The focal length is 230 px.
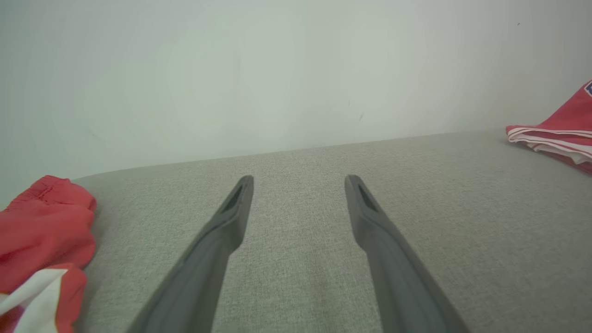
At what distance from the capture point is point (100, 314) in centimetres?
14.8

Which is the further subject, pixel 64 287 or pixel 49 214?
pixel 49 214

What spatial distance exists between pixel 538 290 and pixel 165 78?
0.572 m

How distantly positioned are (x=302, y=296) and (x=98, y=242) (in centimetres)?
20.3

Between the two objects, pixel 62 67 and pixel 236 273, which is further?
pixel 62 67

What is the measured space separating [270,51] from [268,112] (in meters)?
0.119

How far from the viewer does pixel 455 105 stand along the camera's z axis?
21.86 inches

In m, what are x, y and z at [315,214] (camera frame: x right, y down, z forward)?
(0.018, 0.038, 0.220)

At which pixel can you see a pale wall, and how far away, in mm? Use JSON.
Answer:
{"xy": [277, 69], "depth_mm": 448}

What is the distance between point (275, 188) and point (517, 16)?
0.682 m

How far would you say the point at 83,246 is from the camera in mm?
186

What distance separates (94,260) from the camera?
189 mm

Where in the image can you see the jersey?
(562, 134)

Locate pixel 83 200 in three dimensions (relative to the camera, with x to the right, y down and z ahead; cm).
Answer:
(-23.1, 2.6, 23.2)

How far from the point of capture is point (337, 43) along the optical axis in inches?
17.47

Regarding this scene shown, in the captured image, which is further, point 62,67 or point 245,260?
point 62,67

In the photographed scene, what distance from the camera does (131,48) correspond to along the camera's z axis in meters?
0.389

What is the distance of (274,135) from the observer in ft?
1.682

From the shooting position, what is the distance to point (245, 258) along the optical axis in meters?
0.181
